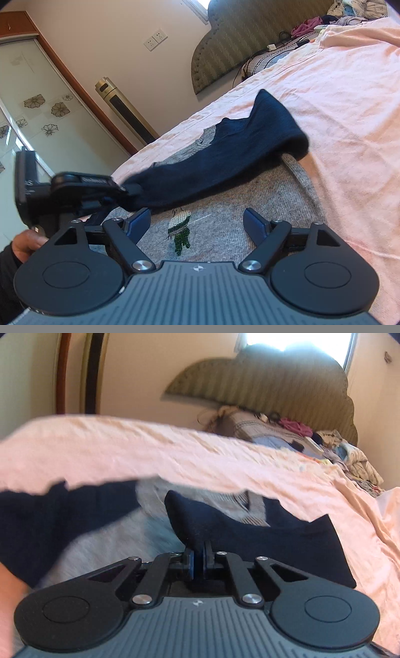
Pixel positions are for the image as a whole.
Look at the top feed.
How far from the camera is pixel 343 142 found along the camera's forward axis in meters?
0.123

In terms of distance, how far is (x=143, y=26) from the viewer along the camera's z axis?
3.482ft

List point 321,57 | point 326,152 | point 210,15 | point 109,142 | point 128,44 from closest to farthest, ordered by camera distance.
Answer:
point 326,152
point 321,57
point 210,15
point 128,44
point 109,142

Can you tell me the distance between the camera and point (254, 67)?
0.867 meters

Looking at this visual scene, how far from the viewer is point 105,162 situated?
1.323 meters

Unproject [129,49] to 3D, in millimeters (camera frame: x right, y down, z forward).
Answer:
(-521, -910, 1158)

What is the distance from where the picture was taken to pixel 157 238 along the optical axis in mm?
209

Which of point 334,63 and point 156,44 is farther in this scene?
point 156,44

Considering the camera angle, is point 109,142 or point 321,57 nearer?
point 321,57

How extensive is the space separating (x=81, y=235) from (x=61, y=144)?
1.287 m

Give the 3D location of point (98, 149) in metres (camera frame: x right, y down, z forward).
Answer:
(-0.776, -0.139, 1.314)

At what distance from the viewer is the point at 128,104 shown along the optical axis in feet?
3.974

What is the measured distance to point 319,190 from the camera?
4.55 inches

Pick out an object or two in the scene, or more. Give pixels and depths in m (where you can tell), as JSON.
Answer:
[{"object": "pink bed sheet", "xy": [350, 100], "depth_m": 0.147}, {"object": "glass-door wardrobe", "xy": [37, 112]}, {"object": "sleeve", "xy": [237, 155], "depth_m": 0.215}, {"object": "tower fan", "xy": [120, 110], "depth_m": 1.189}, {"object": "small grey sweater", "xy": [225, 199], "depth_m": 0.187}]

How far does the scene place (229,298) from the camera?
0.042m

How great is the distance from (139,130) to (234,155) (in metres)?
1.162

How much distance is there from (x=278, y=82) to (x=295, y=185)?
300mm

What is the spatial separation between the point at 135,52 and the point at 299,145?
1446 mm
